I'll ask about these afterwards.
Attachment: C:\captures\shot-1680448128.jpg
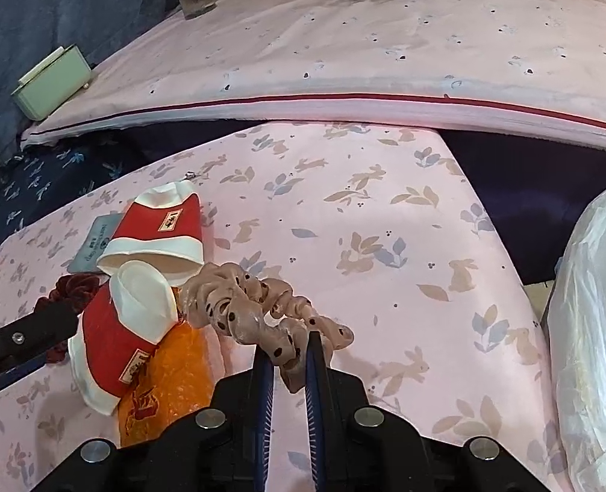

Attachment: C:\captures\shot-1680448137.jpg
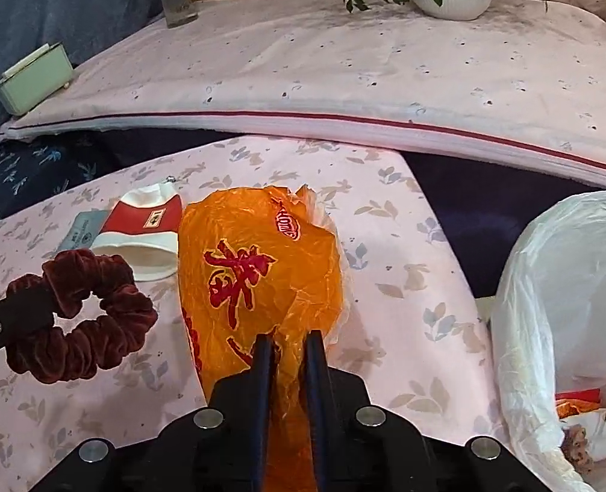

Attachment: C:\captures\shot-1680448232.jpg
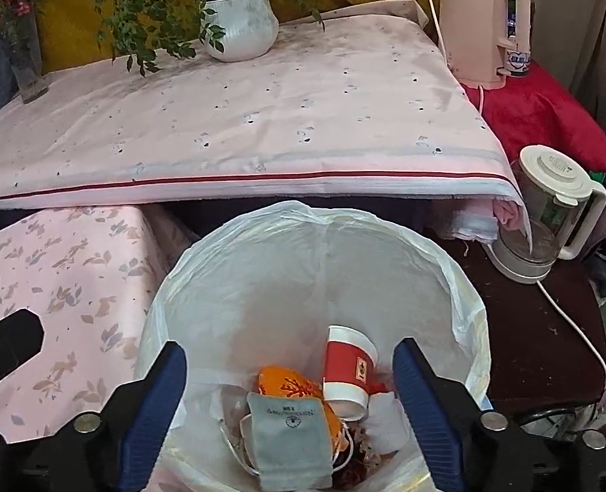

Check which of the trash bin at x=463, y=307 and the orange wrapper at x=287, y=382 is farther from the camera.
The orange wrapper.
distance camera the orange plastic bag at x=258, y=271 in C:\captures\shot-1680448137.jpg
13.3 cm.
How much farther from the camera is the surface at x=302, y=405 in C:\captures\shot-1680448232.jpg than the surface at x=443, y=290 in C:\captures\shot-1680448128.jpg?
12.6 cm.
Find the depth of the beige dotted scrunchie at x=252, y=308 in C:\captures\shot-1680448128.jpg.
11.1 cm.
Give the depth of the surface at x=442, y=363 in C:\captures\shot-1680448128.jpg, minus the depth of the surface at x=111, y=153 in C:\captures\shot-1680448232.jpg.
-25.4 cm.
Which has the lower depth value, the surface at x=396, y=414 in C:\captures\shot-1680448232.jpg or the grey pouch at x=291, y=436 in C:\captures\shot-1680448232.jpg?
The grey pouch at x=291, y=436 in C:\captures\shot-1680448232.jpg.
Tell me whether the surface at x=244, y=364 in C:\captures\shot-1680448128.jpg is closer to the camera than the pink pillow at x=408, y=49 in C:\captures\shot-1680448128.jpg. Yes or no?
Yes.
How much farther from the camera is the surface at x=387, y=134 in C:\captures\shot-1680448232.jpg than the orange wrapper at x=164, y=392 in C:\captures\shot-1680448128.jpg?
20.2 cm.
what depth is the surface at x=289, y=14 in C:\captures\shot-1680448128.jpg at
55.9 cm.
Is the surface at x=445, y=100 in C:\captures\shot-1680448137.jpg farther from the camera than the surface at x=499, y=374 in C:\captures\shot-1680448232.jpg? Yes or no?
No.
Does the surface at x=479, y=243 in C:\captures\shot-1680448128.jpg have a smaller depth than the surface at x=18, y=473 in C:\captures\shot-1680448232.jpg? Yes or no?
No.
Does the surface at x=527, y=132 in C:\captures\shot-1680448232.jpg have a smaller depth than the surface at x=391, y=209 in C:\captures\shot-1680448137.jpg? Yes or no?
No.
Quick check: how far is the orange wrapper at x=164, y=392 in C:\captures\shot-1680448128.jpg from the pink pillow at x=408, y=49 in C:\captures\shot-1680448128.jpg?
37.5 cm.
